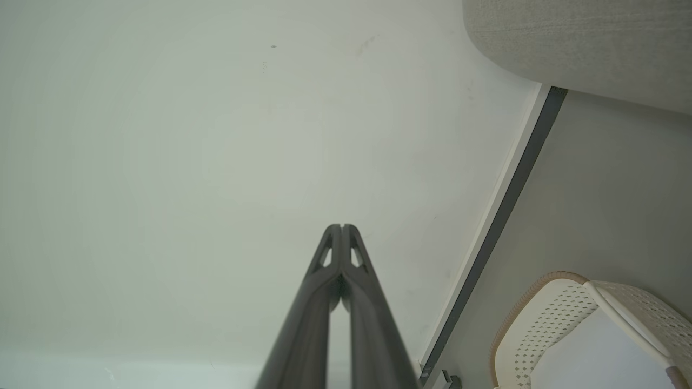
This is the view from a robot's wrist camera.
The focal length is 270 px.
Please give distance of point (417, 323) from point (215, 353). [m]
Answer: Just about 0.72 m.
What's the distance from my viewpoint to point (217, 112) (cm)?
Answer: Around 51 cm.
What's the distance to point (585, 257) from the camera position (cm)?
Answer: Its depth is about 48 cm.
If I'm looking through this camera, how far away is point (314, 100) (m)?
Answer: Estimated at 0.51 m.
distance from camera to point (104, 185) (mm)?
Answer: The depth is 575 mm.
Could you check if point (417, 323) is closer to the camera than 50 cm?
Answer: no
